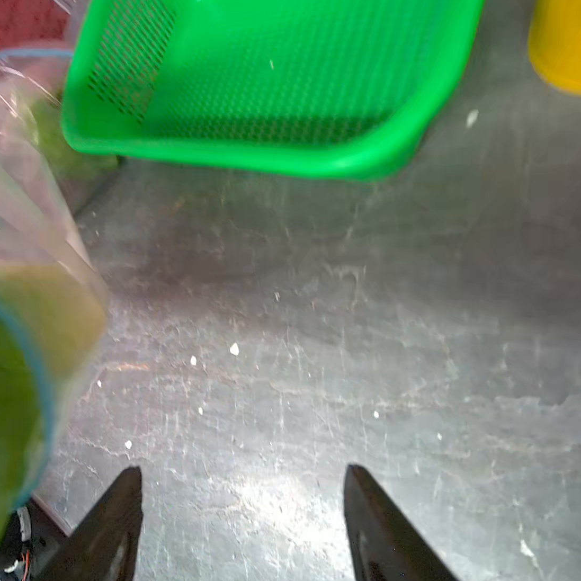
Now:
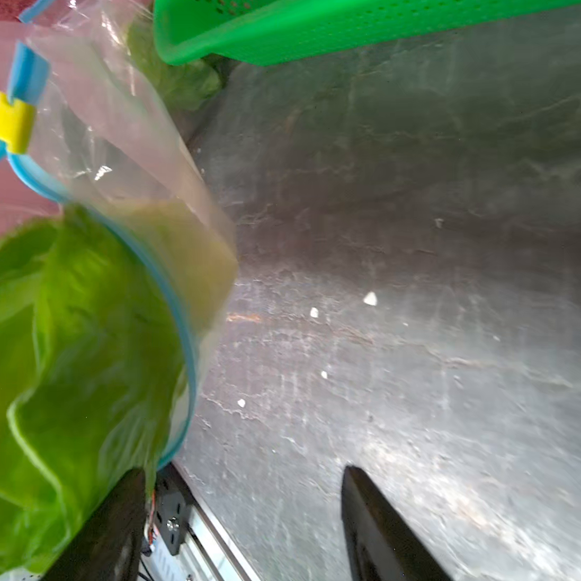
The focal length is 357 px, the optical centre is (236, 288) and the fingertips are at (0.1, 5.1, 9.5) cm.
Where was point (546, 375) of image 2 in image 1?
[334, 397]
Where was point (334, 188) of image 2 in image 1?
[209, 263]
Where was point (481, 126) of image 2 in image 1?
[299, 237]
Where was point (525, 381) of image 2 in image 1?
[324, 401]
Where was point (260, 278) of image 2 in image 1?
[149, 332]
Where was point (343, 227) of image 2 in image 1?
[216, 294]
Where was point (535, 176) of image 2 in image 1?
[327, 272]
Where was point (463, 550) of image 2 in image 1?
[293, 526]
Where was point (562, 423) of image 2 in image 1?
[343, 427]
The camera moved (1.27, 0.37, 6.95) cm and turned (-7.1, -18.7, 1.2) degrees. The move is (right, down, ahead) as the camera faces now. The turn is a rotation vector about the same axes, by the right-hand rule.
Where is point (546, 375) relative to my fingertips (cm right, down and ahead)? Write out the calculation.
Match in image 1: (334, 397)
Lens distortion: small
Without the rotation = (334, 397) rotated by (7.1, 18.7, -1.2) degrees = (474, 360)
Parallax in x = 474 - 546 = -72 px
Pixels from centre = 474 - 236 = 238 px
Depth = (focal length * move right - pixels from centre * move ahead) / parallax = (357 * 1.27 - 238 * 6.95) / (-72) = (453.39 - 1654.1) / (-72) = -1200.71 / (-72) = 16.7 cm
Right of the camera: about 14.6 cm
Down from the camera: about 3.8 cm
From the fingertips = (right, down, depth) - fingertips = (14.6, 3.8, 16.7) - (0.1, 5.1, 9.5) = (14.5, -1.3, 7.2) cm
Is that point where the fingertips would close? no
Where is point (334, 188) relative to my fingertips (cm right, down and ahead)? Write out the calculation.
Match in image 1: (209, 263)
Lens distortion: small, but non-square pixels can throw off triangulation
Depth: about 27.0 cm
Right of the camera: about 7.4 cm
Down from the camera: about -7.1 cm
From the fingertips = (right, down, depth) - fingertips = (7.4, -7.1, 27.0) - (0.1, 5.1, 9.5) = (7.3, -12.2, 17.5) cm
Is that point where the fingertips would close? no
